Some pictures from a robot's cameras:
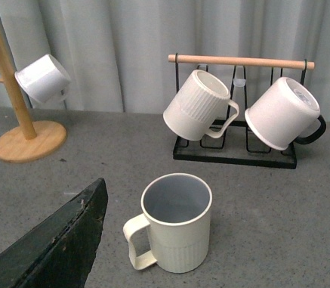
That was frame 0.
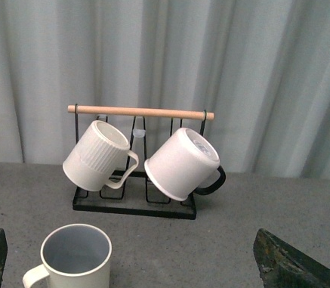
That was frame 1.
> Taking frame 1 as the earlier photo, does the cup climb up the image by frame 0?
yes
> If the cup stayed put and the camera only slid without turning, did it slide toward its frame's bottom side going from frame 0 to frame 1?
no
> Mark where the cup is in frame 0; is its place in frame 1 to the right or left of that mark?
left
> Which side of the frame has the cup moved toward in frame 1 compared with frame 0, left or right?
left
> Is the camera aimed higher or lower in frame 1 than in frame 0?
higher
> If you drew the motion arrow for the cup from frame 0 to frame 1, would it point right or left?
left
